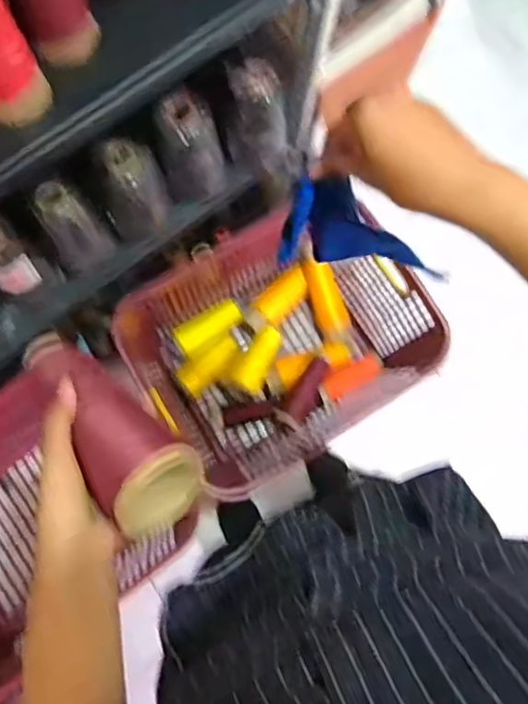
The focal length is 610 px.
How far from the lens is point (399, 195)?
40.7 centimetres

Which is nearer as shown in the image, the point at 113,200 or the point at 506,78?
the point at 113,200

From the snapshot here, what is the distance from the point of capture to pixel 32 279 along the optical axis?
0.803m

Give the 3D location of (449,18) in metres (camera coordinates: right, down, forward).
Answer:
(0.466, -0.846, 1.513)

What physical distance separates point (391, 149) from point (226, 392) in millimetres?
995

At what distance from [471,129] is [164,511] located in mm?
1535

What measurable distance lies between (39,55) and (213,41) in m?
0.193

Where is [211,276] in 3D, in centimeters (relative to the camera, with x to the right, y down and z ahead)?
(-11.3, -16.2, 127.0)

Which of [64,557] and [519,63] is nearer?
[64,557]

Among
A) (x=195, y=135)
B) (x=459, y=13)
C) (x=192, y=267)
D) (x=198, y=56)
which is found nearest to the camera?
(x=198, y=56)

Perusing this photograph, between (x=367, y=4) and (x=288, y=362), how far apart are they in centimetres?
72.3

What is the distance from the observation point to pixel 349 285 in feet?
4.326

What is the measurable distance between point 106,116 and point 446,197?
440 millimetres

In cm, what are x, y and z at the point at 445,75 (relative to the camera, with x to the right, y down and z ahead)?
(47.8, -73.9, 160.4)

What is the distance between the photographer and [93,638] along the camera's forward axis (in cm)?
41.8

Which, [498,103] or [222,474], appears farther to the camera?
[498,103]

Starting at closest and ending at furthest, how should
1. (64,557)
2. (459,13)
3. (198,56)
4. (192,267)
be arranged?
(64,557) → (198,56) → (192,267) → (459,13)

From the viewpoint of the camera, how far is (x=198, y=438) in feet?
4.348

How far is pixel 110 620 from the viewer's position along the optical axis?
42.9 centimetres

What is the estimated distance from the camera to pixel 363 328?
1.353 metres

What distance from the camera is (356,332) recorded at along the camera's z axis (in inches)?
53.80

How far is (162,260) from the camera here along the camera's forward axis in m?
1.194

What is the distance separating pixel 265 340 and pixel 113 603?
3.138 feet
